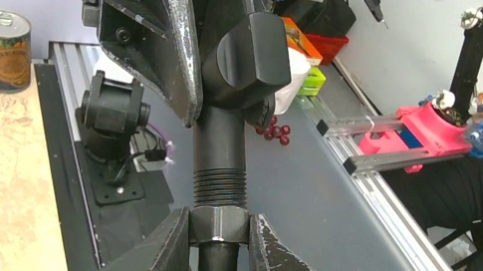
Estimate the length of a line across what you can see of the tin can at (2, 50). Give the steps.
Physical size ≈ 12.6 cm
Edge pixels: (2, 11), (2, 92)
Size in pixels = 92 - 11 = 81 px
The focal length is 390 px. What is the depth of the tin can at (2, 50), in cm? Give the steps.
Distance from the camera = focal length * physical size / size in pixels = 390 * 12.6 / 81 = 60.7 cm
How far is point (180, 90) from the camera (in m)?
0.139
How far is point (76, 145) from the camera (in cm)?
60.9
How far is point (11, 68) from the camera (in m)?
0.607
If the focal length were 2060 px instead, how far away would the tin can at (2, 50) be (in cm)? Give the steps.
Distance from the camera = focal length * physical size / size in pixels = 2060 * 12.6 / 81 = 320.4 cm
